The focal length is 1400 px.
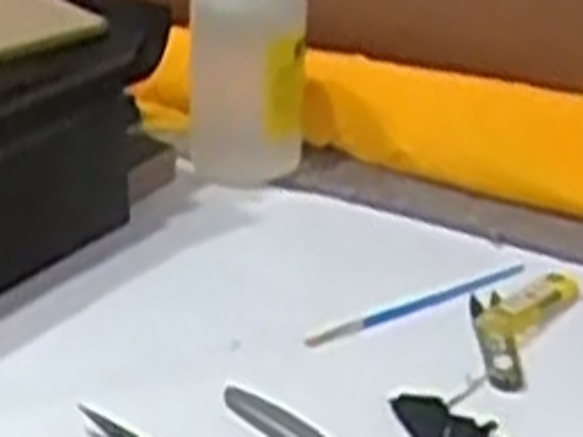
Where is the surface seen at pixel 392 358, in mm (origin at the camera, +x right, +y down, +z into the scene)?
(56, 78, 777)

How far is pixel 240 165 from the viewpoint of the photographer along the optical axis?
999 millimetres

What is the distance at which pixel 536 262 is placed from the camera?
0.870m

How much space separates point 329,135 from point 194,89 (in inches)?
4.24

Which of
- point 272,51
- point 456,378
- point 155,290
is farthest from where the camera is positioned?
point 272,51

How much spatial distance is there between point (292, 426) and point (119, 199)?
0.928 feet

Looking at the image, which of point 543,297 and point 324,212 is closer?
point 543,297

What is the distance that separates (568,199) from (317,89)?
0.196 metres

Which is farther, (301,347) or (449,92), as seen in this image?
(449,92)

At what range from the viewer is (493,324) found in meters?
0.781

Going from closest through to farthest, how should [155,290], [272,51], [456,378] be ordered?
[456,378] < [155,290] < [272,51]

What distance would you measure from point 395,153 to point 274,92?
0.345 ft

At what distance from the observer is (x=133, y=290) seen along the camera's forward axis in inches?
33.24

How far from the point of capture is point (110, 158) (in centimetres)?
89.7

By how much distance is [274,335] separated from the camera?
812 mm

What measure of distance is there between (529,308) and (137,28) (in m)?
0.310

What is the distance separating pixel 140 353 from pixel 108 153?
0.160 meters

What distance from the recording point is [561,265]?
855 mm

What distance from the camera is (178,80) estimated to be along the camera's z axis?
1009 millimetres

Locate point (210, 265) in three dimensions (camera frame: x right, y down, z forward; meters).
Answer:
(-0.052, 0.030, 0.892)

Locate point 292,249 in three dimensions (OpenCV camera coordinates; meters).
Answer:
(0.001, 0.020, 0.928)

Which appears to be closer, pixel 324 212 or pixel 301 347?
pixel 301 347

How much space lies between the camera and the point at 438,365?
772 millimetres
